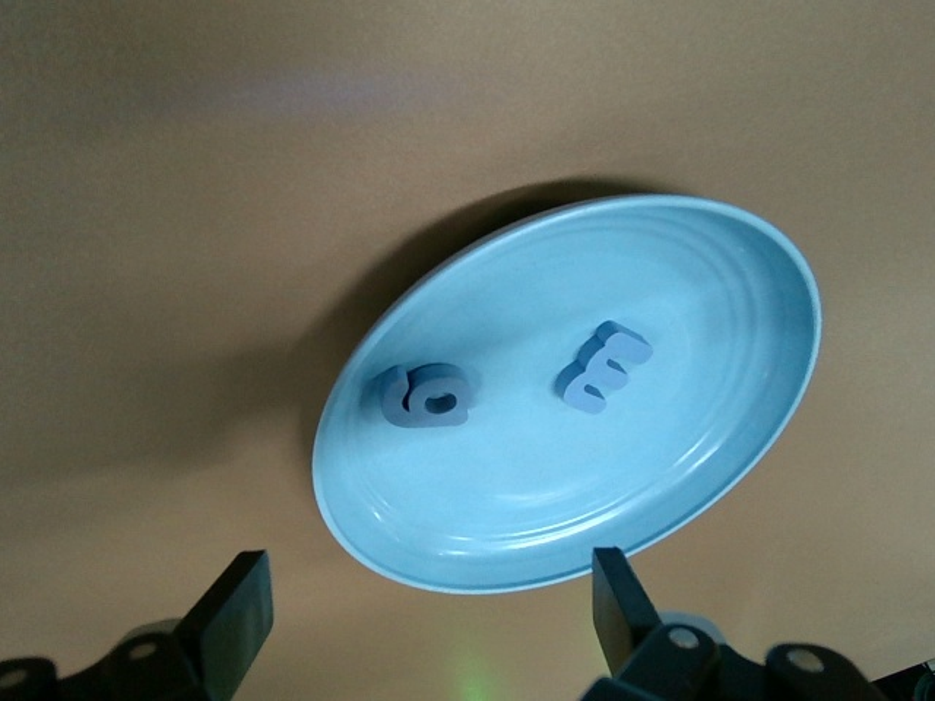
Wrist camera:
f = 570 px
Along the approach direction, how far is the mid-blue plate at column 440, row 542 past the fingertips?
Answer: I'd say 8 cm.
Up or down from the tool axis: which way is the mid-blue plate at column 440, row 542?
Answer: Move the gripper down.
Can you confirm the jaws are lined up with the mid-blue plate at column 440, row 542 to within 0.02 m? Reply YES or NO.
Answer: NO
